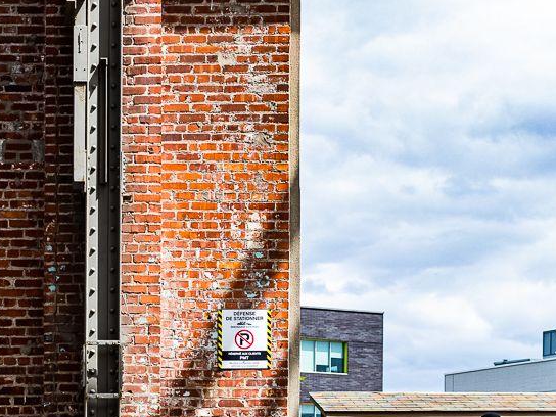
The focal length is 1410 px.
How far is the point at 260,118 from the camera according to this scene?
466 inches

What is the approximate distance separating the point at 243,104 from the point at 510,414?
821 centimetres

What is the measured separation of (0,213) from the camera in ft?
37.9

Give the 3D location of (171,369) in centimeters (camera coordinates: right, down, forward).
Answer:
(-87, 132, 1153)

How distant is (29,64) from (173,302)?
7.62 feet

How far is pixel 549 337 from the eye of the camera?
80.4 metres

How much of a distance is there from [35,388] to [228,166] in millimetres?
2446

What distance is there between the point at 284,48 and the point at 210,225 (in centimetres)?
160

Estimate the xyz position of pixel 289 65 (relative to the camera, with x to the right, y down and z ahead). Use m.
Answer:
(0.09, -1.18, 11.89)

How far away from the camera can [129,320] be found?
11.4 m

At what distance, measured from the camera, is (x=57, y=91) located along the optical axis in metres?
11.7

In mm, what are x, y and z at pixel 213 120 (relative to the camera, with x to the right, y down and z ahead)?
(-542, -735, 11789)

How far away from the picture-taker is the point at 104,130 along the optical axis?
11.1m

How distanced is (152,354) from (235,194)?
149 cm

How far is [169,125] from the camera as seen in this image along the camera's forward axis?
11.7 meters

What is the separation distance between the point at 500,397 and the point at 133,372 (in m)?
8.12

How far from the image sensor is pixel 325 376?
177 ft

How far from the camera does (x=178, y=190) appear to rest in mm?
11699
